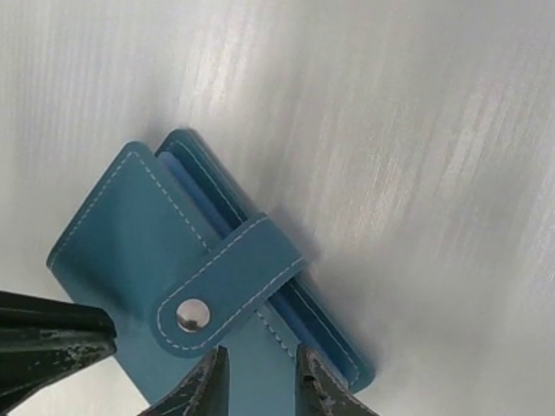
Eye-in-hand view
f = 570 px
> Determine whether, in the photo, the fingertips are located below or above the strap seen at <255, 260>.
Below.
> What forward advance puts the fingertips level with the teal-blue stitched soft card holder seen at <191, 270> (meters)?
0.030 m.
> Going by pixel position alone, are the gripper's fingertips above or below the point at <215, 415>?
Above.
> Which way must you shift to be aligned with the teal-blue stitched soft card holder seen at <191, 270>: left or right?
Left.
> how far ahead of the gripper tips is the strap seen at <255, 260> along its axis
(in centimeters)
3.0 cm.
